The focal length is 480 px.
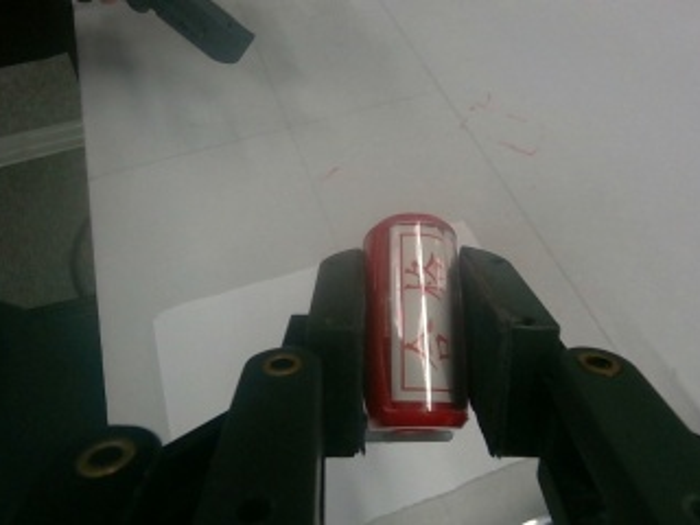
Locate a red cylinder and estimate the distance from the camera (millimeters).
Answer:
[416,322], 91 millimeters

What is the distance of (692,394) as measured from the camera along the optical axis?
181 millimetres

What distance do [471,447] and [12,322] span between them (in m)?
0.29

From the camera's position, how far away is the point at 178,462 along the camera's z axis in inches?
2.54

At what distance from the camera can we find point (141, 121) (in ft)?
0.87

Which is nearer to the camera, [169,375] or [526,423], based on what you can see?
[526,423]

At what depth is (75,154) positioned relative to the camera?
3.587 feet

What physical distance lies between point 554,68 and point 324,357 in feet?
0.92

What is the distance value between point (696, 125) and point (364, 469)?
25.9 cm

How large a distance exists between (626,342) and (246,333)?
0.16m

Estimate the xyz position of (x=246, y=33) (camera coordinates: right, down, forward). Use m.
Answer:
(-0.046, -0.102, 0.214)

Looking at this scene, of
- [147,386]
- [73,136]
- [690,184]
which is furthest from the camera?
[73,136]

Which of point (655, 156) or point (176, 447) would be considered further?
point (655, 156)

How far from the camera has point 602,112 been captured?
0.27 meters

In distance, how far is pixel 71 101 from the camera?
1185mm

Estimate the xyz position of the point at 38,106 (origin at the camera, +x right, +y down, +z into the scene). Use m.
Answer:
(-0.757, -0.381, 1.180)

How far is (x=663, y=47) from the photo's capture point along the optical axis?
296 mm

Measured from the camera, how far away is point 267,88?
0.915 feet
